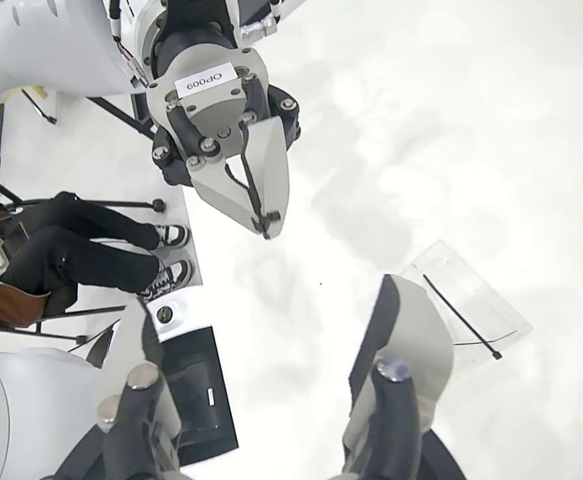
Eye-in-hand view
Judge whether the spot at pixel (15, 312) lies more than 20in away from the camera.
Yes.
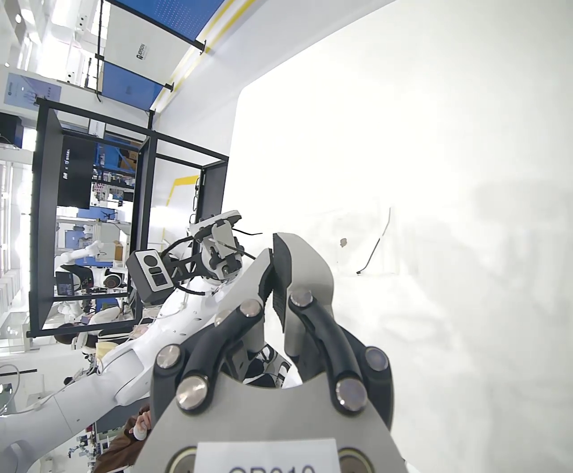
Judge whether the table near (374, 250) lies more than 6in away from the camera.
Yes.
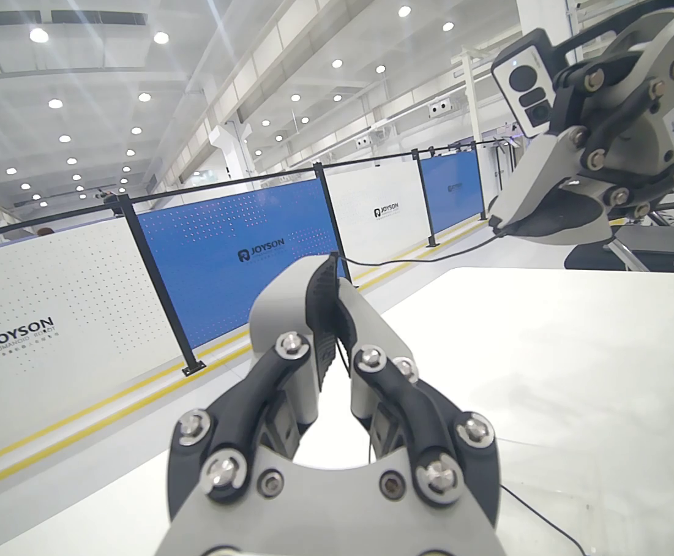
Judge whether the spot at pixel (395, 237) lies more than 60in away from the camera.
Yes.
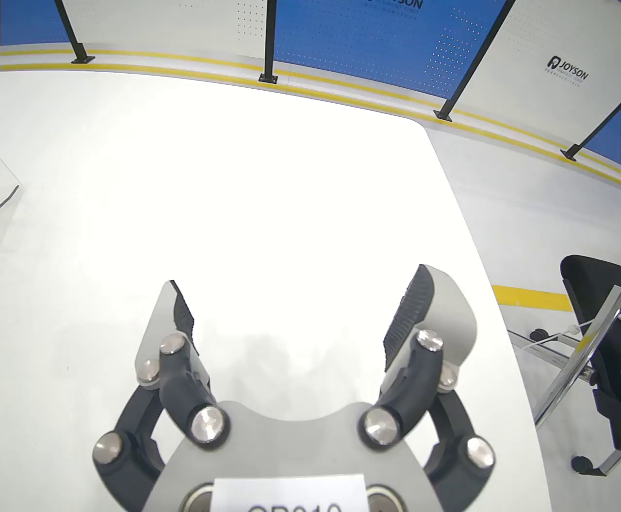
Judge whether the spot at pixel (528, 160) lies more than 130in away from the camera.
No.
